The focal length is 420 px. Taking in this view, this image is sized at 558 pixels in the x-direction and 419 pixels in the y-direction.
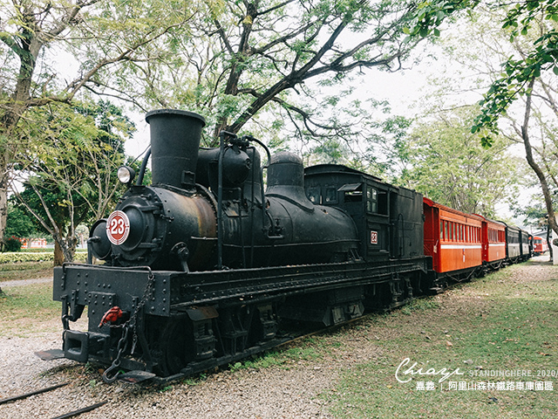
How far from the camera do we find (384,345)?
6.99m

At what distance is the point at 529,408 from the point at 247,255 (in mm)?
3792

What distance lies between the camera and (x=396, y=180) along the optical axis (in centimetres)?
1589

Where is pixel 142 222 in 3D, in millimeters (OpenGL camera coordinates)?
(-1602, -149, -4909)

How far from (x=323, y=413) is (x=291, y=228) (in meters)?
3.12

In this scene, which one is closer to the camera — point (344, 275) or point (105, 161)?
point (344, 275)

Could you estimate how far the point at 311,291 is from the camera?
22.7 ft

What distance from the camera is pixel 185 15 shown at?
1018cm

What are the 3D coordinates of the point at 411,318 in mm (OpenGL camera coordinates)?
(2983, -2435, -9333)

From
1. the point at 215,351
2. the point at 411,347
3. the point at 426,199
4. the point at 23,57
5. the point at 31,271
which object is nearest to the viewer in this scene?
the point at 215,351

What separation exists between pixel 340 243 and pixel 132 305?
446cm

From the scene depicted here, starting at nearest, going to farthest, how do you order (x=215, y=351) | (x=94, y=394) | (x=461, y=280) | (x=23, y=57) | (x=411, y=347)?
1. (x=94, y=394)
2. (x=215, y=351)
3. (x=411, y=347)
4. (x=23, y=57)
5. (x=461, y=280)

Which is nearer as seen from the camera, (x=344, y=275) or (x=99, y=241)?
(x=99, y=241)

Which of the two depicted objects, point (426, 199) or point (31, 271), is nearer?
point (426, 199)

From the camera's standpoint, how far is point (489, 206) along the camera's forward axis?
102 ft

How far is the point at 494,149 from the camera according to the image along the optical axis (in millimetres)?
24637

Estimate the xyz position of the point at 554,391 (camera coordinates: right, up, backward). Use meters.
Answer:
(3.19, -2.10, -4.80)

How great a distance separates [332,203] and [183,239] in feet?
15.9

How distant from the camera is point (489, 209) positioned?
105 feet

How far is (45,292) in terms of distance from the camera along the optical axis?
47.8ft

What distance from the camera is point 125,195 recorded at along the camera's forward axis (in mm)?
5294

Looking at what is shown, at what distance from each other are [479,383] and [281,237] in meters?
3.18

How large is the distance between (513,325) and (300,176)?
17.3ft
